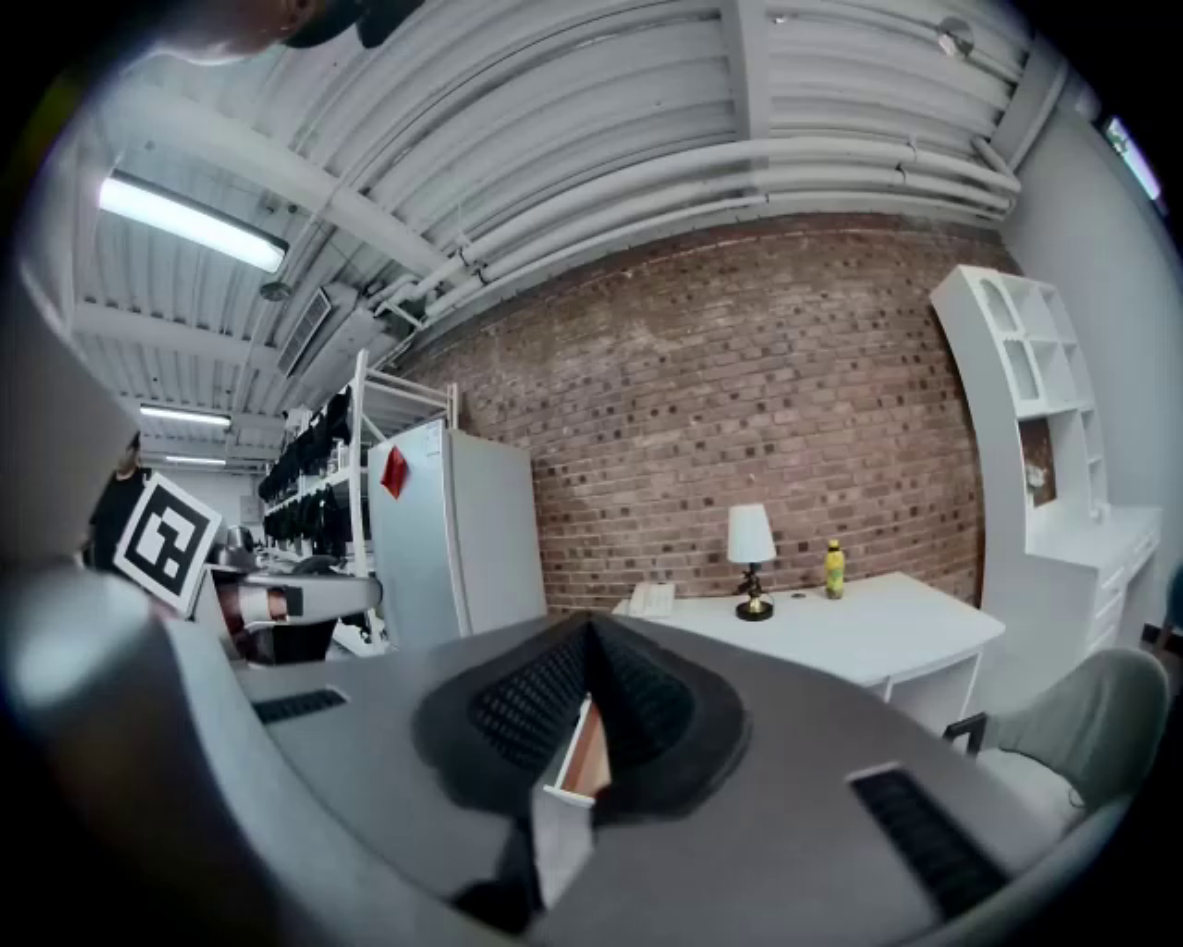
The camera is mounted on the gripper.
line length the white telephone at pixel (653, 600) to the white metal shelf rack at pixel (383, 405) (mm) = 1701
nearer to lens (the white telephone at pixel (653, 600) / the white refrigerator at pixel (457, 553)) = white refrigerator
